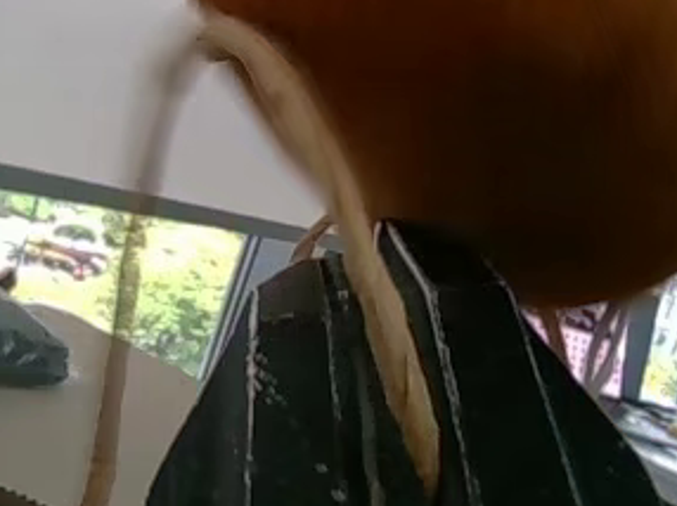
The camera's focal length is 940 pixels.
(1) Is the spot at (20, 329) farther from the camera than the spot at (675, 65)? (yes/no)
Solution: Yes.
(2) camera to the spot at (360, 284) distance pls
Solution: The depth is 7.5 centimetres.
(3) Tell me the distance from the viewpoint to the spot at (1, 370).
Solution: Approximately 67.8 centimetres.
